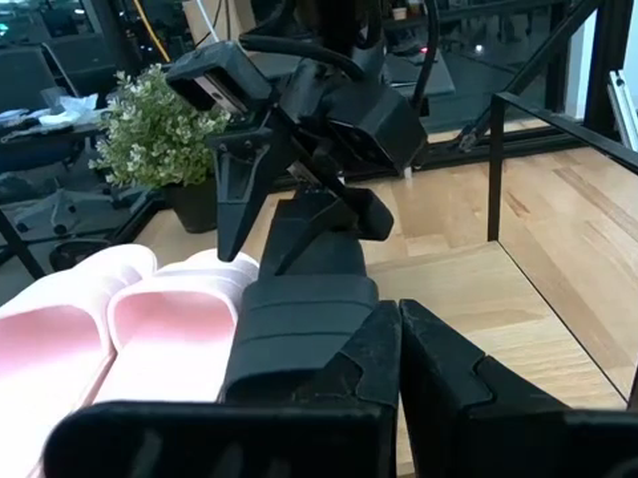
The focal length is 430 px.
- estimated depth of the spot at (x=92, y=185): 358 cm
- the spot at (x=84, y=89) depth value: 248 cm
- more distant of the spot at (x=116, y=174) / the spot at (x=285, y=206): the spot at (x=116, y=174)
